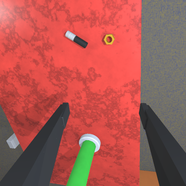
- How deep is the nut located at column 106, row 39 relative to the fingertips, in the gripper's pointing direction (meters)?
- 0.286 m
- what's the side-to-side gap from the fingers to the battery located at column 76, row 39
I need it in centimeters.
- left 7.9 cm
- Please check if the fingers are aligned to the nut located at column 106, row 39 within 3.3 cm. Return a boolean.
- true
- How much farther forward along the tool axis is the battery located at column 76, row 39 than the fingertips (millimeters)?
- 297 mm
